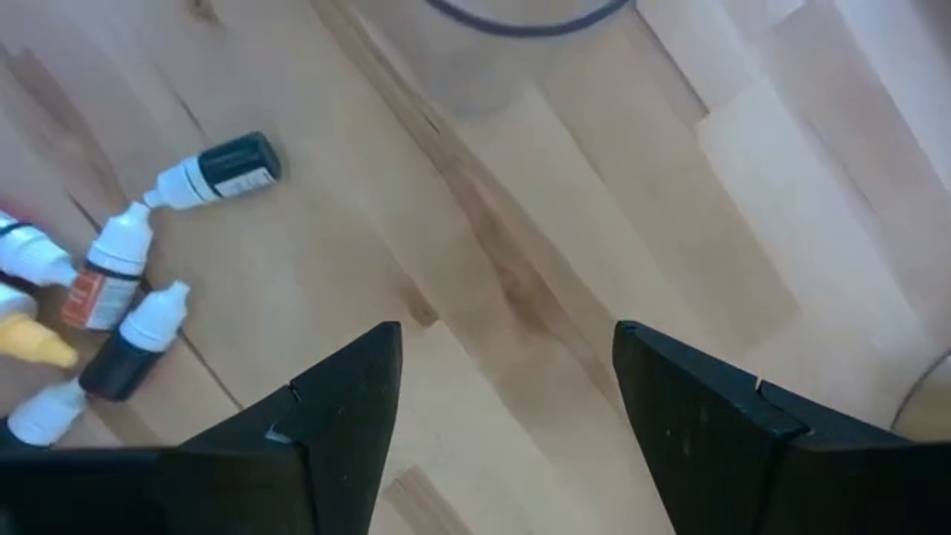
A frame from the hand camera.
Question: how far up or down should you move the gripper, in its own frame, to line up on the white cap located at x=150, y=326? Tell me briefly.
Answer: Go 0.03 meters down.

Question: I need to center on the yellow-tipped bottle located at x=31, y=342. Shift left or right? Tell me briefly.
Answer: left

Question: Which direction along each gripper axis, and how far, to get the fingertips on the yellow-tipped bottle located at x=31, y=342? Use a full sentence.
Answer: The gripper should go 0.17 meters left, 0.03 meters down and 0.05 meters forward.

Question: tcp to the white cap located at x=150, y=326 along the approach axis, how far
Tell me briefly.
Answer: 0.06 meters or so.

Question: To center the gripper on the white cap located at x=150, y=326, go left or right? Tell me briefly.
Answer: Pretty sure it's left.

